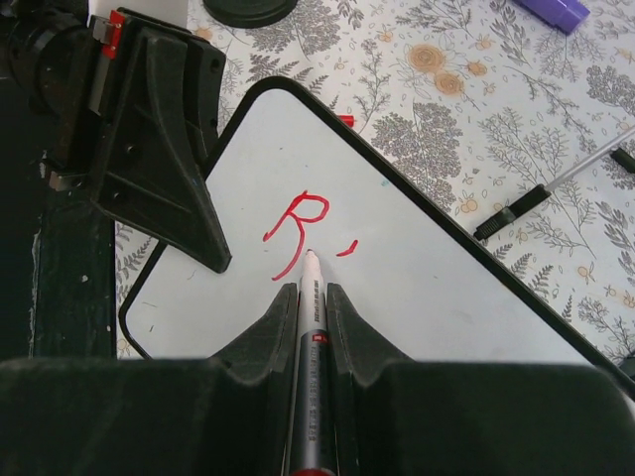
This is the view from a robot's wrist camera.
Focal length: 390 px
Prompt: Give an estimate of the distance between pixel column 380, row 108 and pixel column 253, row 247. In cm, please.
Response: About 25.3 cm

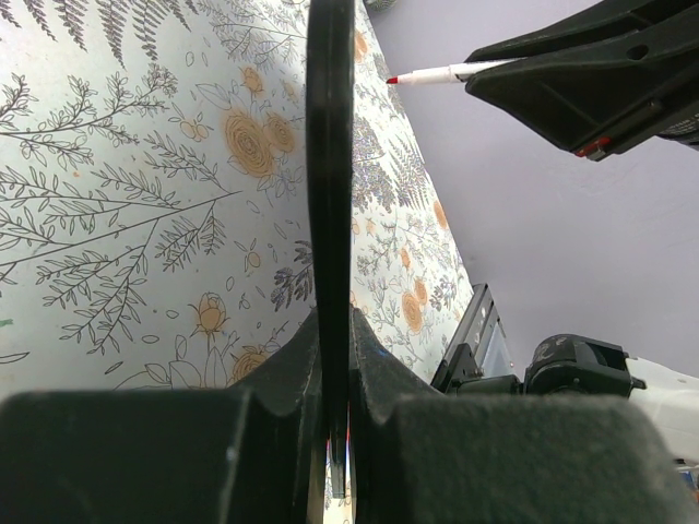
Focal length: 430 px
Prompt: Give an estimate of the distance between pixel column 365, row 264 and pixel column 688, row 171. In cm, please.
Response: About 45.3 cm

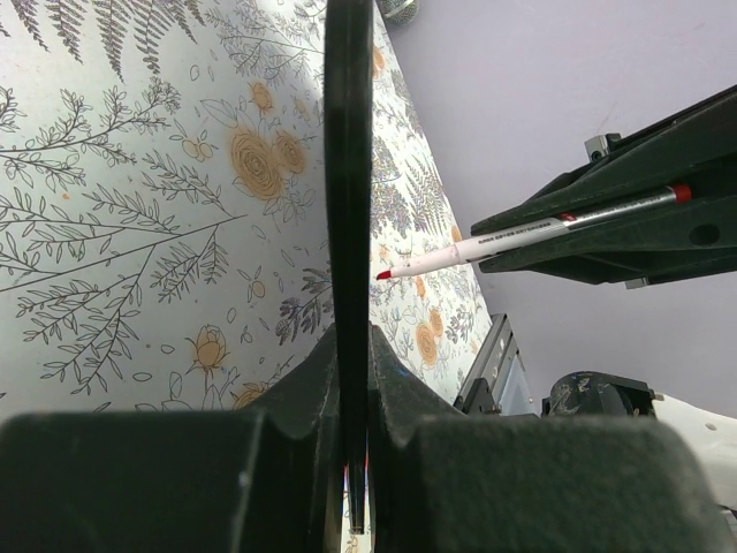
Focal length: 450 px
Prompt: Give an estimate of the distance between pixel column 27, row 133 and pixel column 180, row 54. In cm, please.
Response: About 10.4 cm

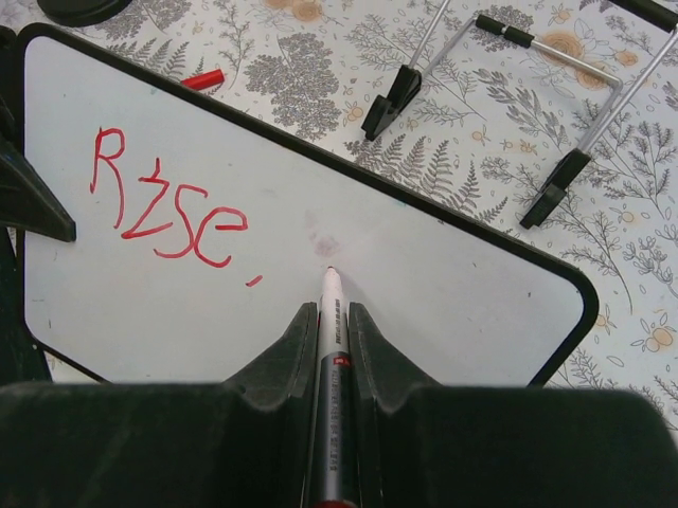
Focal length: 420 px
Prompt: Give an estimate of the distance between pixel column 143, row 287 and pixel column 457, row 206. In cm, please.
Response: About 23.8 cm

